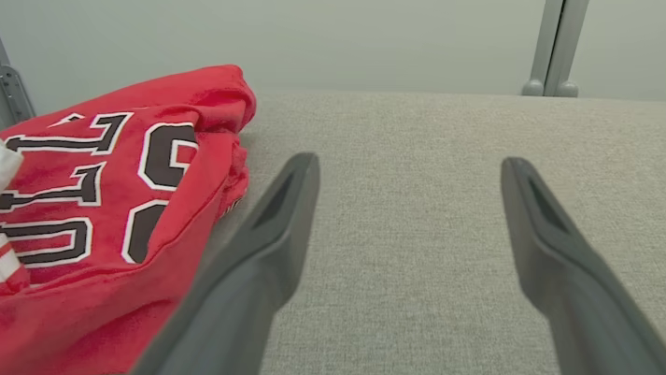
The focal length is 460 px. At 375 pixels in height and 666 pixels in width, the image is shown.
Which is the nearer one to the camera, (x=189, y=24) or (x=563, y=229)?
(x=563, y=229)

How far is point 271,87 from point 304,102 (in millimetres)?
426

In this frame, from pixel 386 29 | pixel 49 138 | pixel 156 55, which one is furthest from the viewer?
pixel 156 55

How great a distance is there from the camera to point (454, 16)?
2.488 ft

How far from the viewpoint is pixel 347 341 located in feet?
0.793

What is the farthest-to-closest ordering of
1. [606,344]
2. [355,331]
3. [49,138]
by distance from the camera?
[49,138], [355,331], [606,344]

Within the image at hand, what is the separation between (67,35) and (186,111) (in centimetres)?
70.8

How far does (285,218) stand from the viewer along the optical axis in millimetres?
87

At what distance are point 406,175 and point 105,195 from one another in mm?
196

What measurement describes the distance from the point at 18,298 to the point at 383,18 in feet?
2.278

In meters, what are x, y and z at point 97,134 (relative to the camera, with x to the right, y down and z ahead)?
(-0.133, -0.031, 0.275)

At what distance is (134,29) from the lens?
826 mm

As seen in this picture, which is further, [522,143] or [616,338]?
[522,143]

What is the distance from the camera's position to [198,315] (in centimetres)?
7.1

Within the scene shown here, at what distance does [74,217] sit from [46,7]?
0.736m

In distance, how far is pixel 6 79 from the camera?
0.859m

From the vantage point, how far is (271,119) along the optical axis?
16.91 inches

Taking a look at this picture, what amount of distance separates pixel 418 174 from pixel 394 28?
51.5cm

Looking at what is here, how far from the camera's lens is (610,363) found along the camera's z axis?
0.059 metres

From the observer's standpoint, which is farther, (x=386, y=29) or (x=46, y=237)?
(x=386, y=29)

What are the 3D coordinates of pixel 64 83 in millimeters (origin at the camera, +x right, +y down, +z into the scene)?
(-500, -196, 902)

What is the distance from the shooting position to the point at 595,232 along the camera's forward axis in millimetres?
286

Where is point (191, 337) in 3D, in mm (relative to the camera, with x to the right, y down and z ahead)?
(-19, 21, 68)
